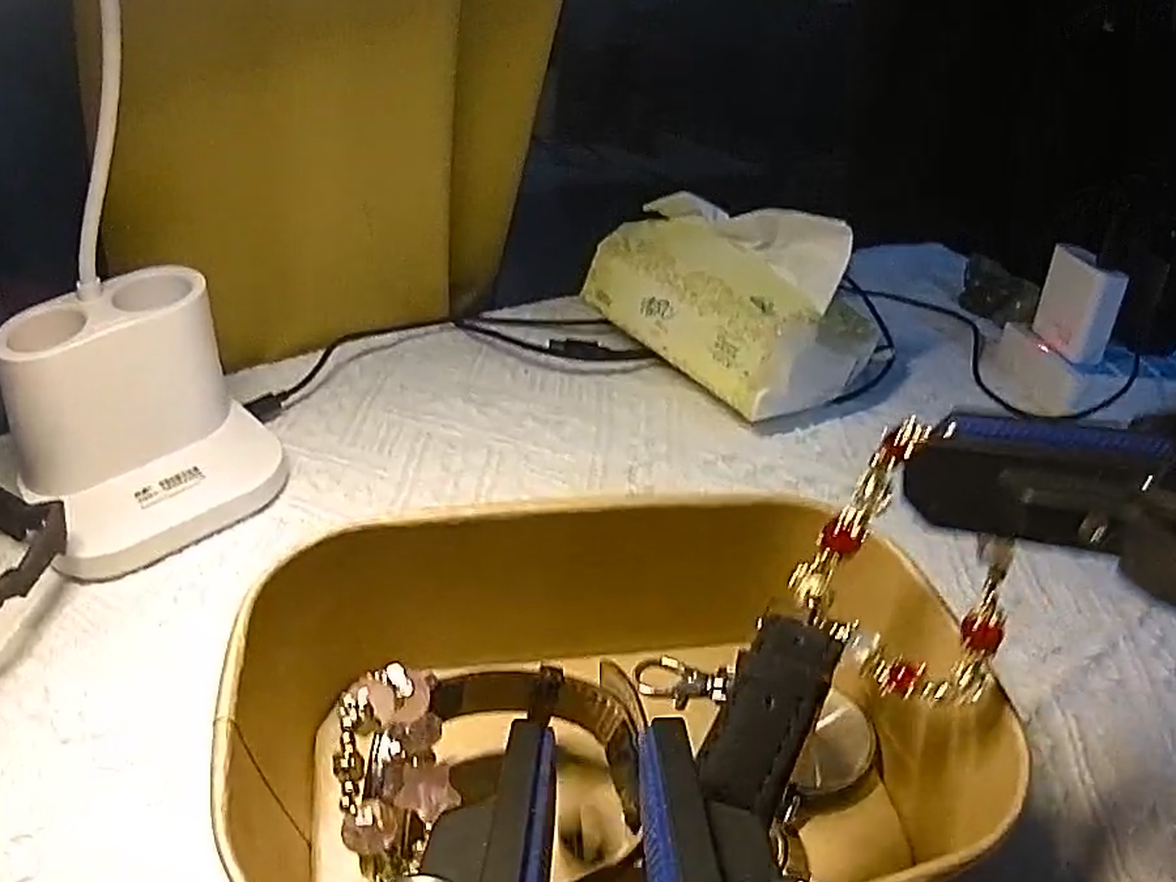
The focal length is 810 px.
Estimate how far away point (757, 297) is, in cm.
33.0
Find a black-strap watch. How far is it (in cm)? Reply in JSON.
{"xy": [780, 707], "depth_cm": 13.5}
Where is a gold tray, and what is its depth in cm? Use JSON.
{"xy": [293, 644], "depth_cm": 18.1}
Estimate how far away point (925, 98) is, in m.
0.58
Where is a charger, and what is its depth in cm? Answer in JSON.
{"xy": [1062, 331], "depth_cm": 38.6}
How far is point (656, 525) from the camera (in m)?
0.21
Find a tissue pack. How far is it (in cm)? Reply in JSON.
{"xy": [721, 303], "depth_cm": 32.8}
